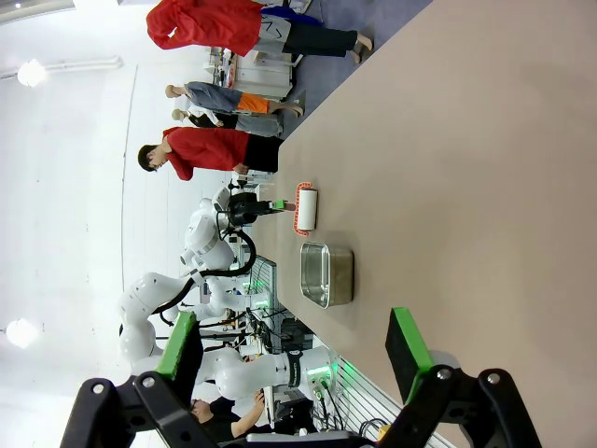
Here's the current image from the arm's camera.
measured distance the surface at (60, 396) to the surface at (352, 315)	16.8 ft
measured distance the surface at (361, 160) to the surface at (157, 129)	14.6 ft
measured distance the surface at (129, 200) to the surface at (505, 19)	15.2 ft
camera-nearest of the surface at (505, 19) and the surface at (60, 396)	the surface at (505, 19)
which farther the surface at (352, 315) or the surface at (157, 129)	the surface at (157, 129)
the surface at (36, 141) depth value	11.9 ft
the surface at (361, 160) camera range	2.0 ft
